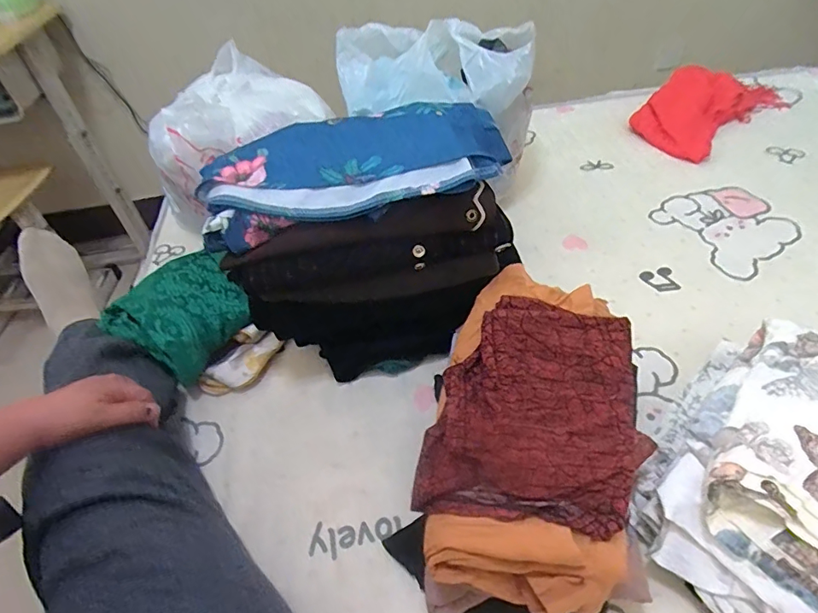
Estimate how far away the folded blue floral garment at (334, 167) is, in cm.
52.7
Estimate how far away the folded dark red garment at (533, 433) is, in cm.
42.8
